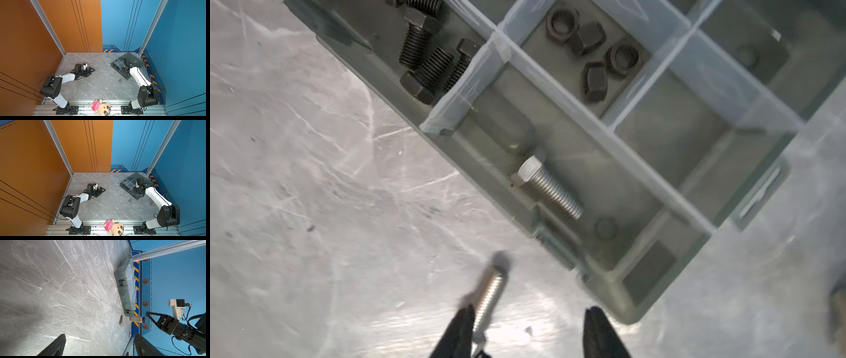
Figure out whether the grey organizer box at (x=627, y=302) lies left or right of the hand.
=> Right
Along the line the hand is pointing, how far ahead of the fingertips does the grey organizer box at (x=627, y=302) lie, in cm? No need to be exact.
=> 6 cm
